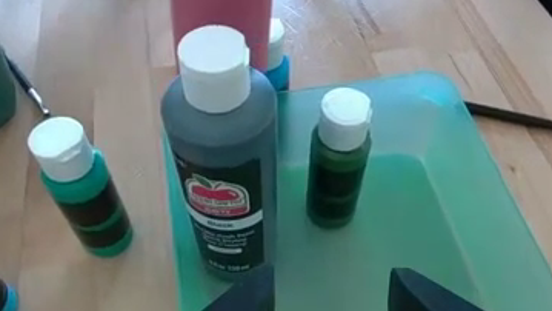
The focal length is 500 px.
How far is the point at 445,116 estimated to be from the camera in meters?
0.35

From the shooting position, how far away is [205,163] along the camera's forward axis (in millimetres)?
208

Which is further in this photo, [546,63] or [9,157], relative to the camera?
[546,63]

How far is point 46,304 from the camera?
29.7cm

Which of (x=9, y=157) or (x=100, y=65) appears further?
(x=100, y=65)

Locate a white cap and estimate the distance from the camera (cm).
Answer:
(214, 70), 18.4 cm

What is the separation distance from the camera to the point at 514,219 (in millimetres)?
334

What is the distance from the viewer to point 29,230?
33.0 centimetres

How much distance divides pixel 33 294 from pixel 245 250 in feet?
0.46

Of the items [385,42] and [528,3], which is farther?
[528,3]

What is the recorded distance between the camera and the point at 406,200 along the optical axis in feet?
1.13

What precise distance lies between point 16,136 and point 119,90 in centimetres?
8.5

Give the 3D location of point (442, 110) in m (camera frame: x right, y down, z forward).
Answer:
(0.115, -0.031, 0.345)

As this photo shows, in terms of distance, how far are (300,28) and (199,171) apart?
0.923ft

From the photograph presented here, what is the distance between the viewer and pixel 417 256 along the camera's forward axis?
31.7cm

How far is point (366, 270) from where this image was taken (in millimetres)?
311

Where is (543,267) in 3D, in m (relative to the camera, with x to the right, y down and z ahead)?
(0.173, 0.072, 0.311)

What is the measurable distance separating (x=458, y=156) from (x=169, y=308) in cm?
23.2

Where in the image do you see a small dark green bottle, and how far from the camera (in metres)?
(337,159), 0.276 metres
